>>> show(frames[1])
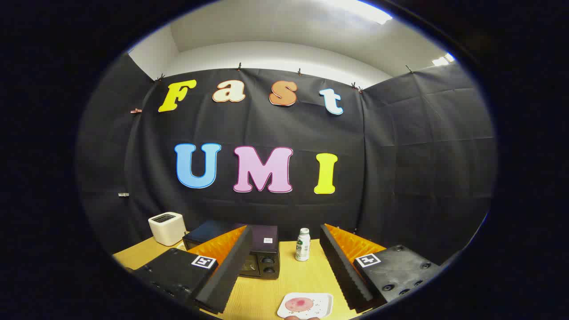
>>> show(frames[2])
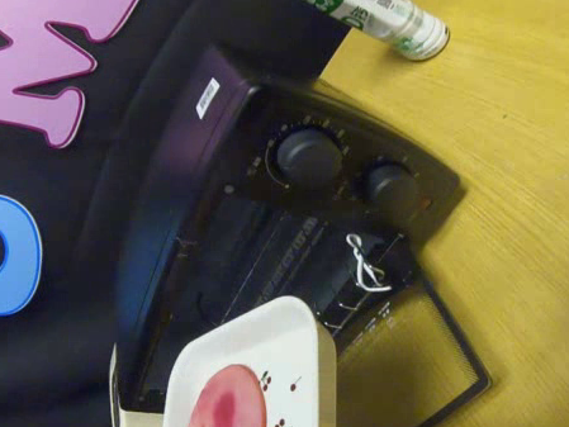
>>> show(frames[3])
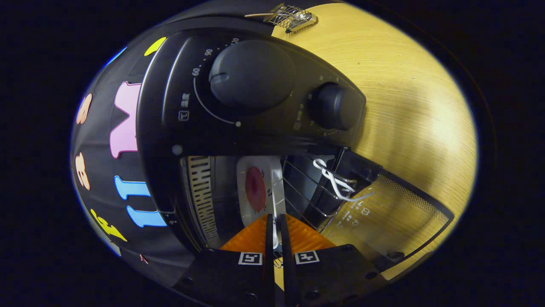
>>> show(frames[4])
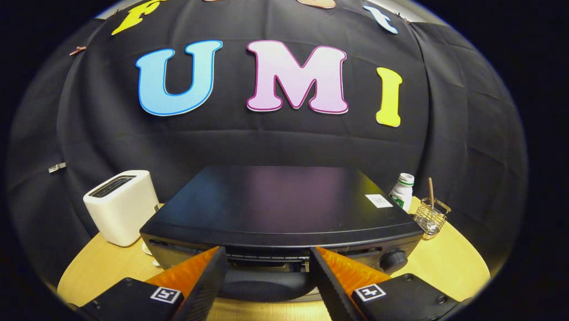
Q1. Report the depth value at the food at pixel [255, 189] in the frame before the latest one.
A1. 19.6 cm.

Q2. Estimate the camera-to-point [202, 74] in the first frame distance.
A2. 84.1 cm.

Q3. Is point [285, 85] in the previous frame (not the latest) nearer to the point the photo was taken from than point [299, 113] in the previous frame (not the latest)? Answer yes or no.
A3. Yes.

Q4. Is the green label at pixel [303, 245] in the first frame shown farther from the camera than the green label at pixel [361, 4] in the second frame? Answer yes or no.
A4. Yes.

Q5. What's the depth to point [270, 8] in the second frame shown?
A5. 64.6 cm.

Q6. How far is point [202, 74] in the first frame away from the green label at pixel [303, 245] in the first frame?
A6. 154.2 cm.

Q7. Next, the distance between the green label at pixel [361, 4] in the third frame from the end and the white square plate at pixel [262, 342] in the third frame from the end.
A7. 34.7 cm.

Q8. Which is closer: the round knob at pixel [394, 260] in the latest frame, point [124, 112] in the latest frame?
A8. The round knob at pixel [394, 260] in the latest frame.

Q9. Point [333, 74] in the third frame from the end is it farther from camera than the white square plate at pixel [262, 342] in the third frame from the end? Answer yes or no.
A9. Yes.

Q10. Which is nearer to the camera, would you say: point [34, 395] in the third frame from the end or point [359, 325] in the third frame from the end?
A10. Point [359, 325] in the third frame from the end.

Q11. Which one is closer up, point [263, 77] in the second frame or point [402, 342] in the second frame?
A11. Point [263, 77] in the second frame.

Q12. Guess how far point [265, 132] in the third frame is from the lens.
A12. 7.3 cm.

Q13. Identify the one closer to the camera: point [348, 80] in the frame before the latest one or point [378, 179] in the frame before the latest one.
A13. Point [348, 80] in the frame before the latest one.

